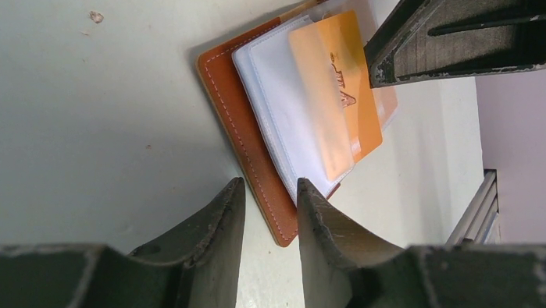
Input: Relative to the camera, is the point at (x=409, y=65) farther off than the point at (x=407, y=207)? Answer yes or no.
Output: No
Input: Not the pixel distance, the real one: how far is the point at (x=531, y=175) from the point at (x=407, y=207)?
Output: It comes to 0.394 metres.
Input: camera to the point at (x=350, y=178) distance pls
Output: About 0.227 metres from the camera.
